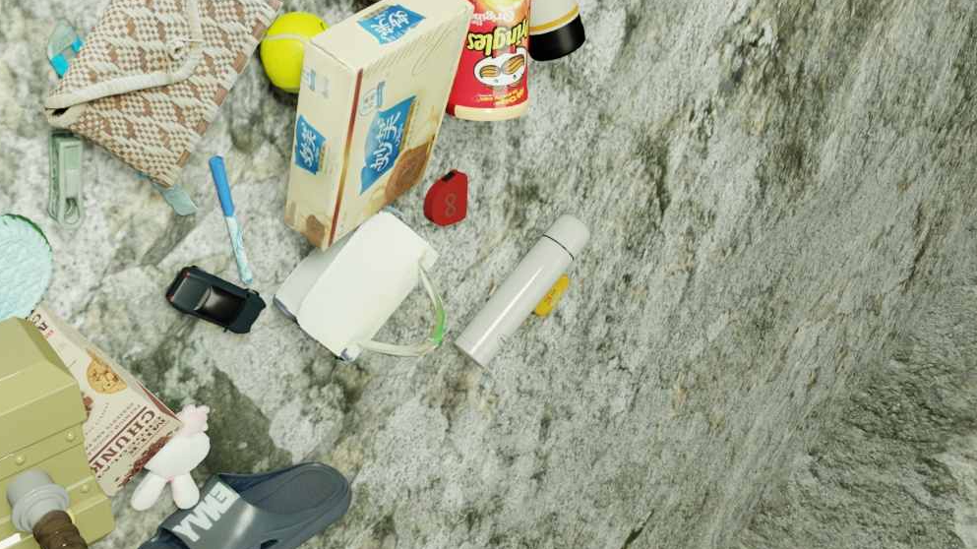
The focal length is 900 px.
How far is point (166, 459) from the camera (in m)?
0.89
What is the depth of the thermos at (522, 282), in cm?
115.1
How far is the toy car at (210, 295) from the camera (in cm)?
84.9
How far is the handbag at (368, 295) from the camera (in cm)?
87.3
